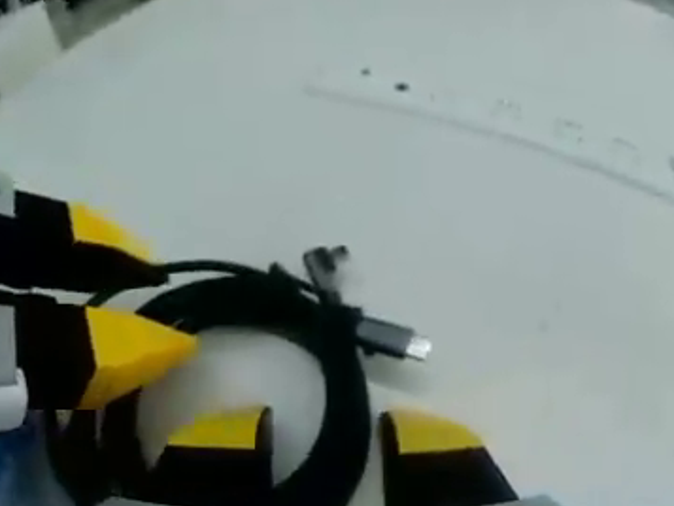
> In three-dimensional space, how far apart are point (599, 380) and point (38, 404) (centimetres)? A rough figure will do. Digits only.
18
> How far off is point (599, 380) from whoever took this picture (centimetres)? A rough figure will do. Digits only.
12
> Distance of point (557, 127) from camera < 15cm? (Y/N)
N
